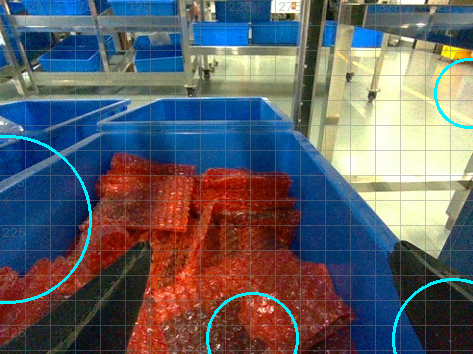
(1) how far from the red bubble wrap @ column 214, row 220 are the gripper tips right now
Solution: 28.8 cm.
